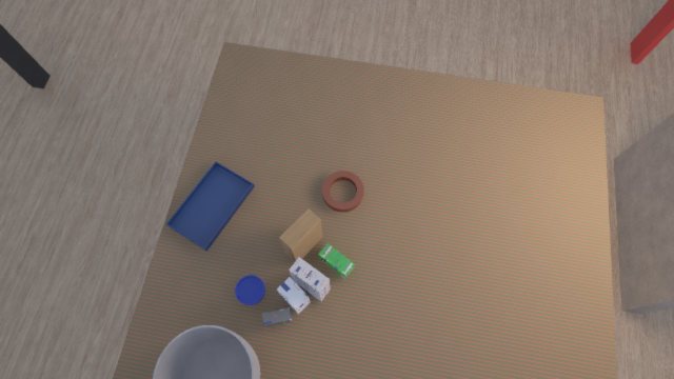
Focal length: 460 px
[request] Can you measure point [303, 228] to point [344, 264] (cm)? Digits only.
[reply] 16.2
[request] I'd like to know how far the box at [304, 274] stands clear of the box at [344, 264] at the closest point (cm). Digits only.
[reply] 4.5
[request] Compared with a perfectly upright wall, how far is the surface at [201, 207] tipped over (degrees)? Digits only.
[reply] 90
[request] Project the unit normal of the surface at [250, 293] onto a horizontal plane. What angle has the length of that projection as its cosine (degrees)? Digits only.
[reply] 90
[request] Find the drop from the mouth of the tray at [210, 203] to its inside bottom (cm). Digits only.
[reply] 1.8
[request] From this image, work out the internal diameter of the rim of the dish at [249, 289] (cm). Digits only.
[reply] 6.8
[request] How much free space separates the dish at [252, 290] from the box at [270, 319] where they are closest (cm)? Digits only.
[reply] 3.5
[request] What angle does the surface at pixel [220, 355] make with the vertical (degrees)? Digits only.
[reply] 90
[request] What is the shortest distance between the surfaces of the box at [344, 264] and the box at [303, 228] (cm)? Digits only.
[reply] 2.7
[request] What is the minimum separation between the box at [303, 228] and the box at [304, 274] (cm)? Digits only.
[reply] 2.1
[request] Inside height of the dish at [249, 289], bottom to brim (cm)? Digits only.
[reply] 1.0
